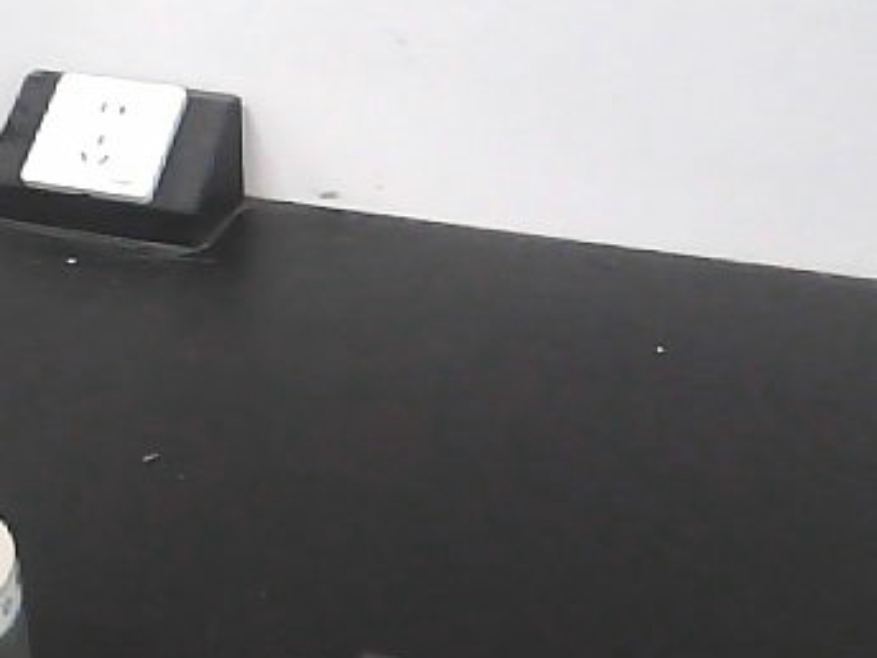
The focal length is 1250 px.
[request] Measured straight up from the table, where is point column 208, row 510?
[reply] 0.000 m
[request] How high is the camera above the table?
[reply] 0.333 m
